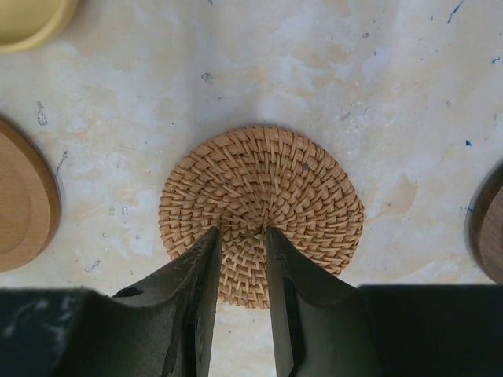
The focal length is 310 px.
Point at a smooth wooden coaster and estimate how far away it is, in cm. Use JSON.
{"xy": [30, 207], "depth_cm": 15.0}
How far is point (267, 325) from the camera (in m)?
0.18
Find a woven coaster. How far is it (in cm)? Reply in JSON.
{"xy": [252, 178], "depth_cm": 14.2}
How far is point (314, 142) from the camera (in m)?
0.14
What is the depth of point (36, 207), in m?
0.15
